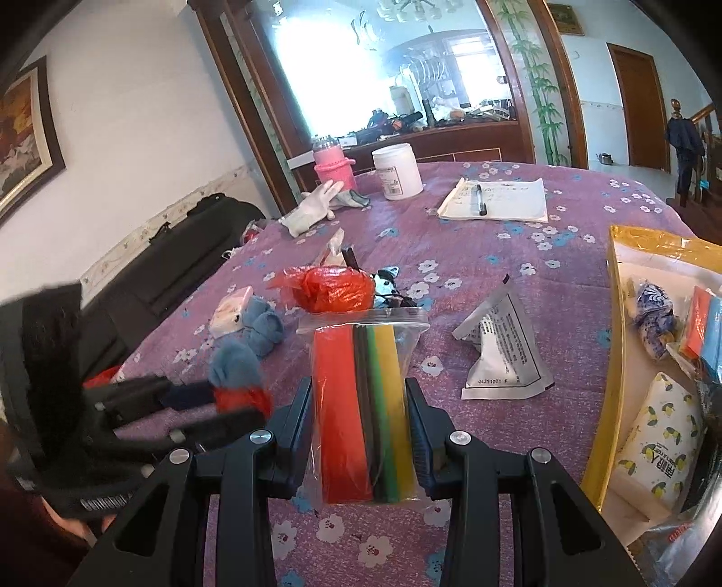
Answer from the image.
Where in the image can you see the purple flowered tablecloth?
(x=519, y=267)

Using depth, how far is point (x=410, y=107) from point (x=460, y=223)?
111.5 cm

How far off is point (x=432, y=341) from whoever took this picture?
21.6 cm

